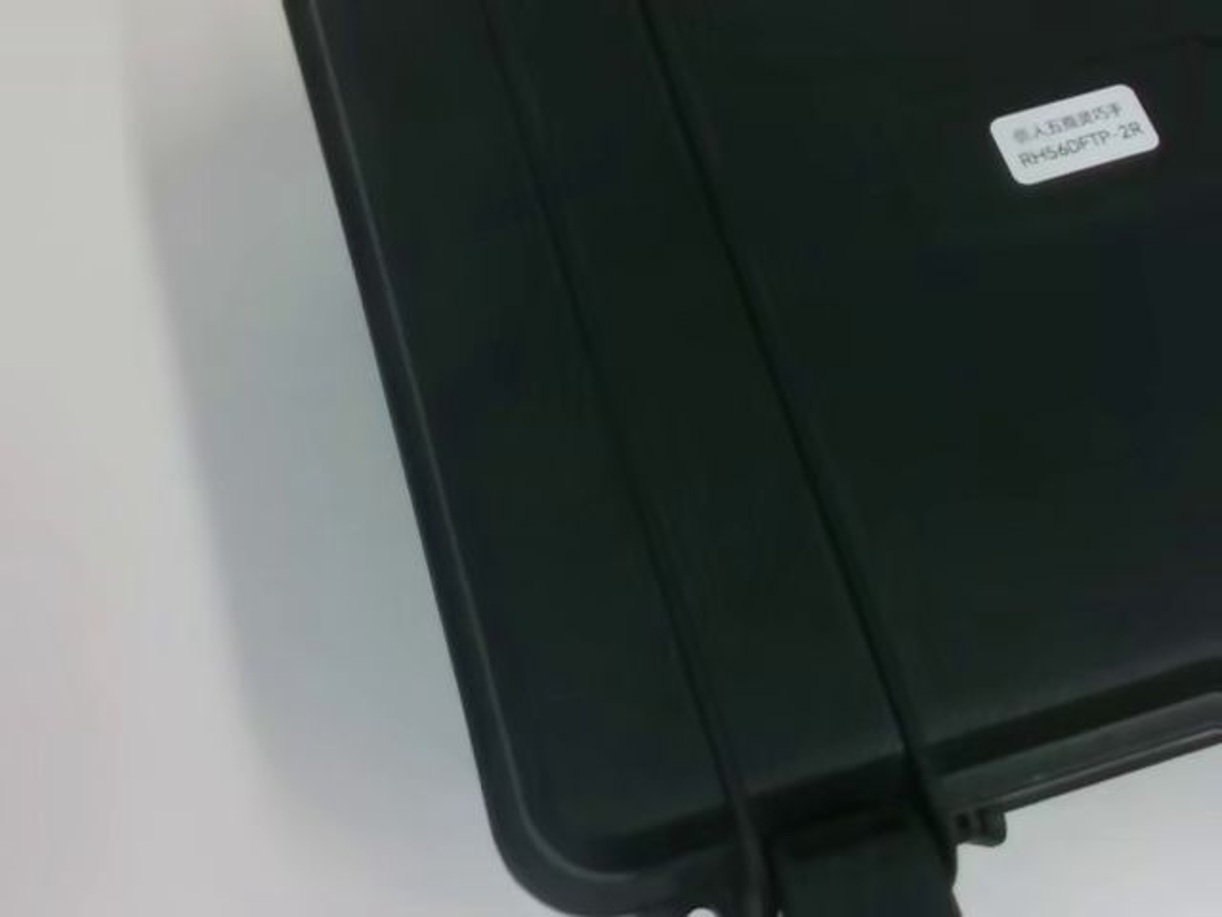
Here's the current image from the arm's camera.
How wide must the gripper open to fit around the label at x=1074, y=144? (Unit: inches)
0.6 inches
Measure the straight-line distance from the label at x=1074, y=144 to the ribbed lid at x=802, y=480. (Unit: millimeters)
82 millimeters
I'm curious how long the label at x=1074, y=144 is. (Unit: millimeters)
28 millimeters
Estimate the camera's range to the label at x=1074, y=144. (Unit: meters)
0.214 meters
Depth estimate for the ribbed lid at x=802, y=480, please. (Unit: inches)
7.7 inches
